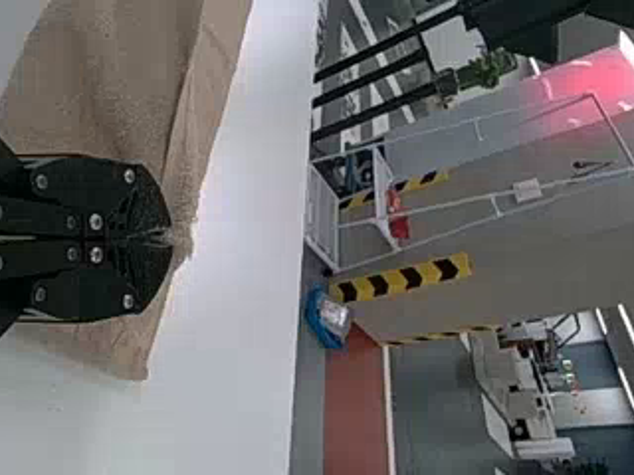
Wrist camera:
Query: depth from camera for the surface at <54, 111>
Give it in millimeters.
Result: 289 mm
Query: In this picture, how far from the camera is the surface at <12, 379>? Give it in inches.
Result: 9.5 in
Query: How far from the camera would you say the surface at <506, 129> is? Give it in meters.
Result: 2.404 m
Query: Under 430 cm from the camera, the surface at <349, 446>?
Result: Yep
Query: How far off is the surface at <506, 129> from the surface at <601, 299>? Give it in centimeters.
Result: 108.3 cm
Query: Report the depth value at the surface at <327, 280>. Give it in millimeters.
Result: 2528 mm
